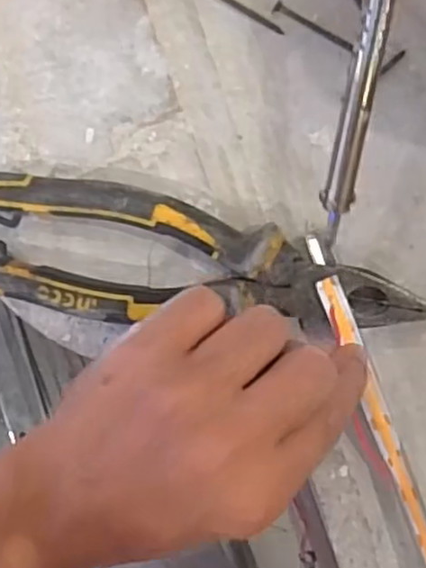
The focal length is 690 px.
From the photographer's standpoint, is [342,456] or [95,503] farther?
[342,456]

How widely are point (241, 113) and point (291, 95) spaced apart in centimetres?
2.4

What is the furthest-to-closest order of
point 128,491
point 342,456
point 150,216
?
1. point 342,456
2. point 150,216
3. point 128,491

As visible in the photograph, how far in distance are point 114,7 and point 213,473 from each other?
0.678 ft

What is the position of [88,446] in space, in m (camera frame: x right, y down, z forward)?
(-0.042, 0.055, 0.233)

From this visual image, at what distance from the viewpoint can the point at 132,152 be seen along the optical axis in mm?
314

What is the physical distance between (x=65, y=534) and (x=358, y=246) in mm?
181

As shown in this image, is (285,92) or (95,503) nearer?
(95,503)

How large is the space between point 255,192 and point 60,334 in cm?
11.3

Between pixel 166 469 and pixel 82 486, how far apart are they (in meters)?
0.033

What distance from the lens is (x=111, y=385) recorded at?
0.231m

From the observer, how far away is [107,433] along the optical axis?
23.1 cm

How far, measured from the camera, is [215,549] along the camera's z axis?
0.473 m

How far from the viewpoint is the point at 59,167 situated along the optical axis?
1.032ft

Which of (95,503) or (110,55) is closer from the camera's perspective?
(95,503)

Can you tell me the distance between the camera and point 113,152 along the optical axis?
31.2 cm

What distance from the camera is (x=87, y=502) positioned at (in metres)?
0.236

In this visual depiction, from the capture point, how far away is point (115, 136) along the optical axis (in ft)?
1.020

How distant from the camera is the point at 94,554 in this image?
9.58 inches

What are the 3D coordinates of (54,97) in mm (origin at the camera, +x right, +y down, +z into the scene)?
(-73, -86, 312)

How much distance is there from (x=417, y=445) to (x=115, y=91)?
22.1cm

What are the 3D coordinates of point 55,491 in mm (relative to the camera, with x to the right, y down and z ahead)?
(-55, 73, 241)

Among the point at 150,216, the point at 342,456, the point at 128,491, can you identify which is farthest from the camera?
the point at 342,456
